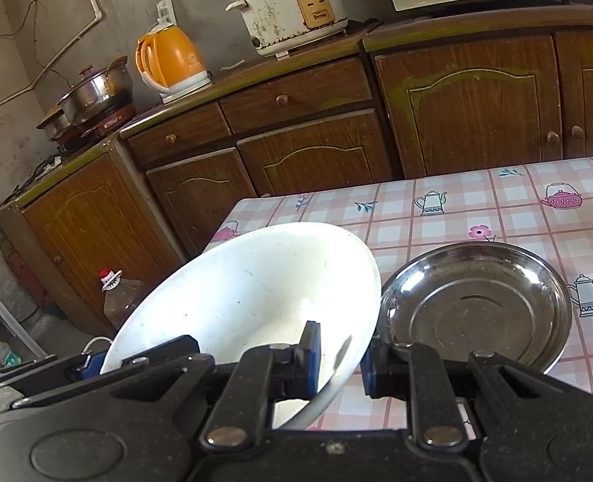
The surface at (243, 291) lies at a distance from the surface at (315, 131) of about 68.1 cm.
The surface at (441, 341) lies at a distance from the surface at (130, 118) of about 123.8 cm.
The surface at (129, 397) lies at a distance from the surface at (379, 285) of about 8.9 cm.
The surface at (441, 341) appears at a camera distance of 35.4 cm.
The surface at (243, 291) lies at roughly 20.2 cm from the camera.
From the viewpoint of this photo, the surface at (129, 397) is 7.1 cm away.
